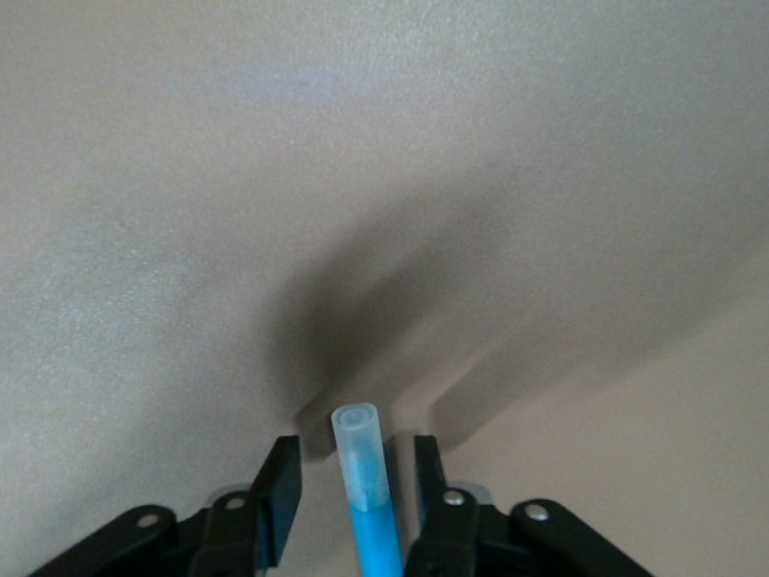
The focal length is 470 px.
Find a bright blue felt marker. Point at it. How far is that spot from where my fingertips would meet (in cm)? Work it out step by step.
Where the fingertips would meet: pixel (356, 459), depth ≈ 16.4 cm
Bright blue felt marker: pixel (356, 421), depth ≈ 15.4 cm
Ahead = object depth − fingertip depth = 15.4 − 16.4 = -1.0 cm
Right of the fingertips ≈ 0.1 cm
Down from the fingertips ≈ -1.6 cm
Distance = √(ahead² + right² + down²) = √((-1.0)² + 0.1² + (-1.6)²) = 1.9 cm
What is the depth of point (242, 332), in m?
0.153
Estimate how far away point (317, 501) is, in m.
0.177
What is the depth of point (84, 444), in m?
0.162
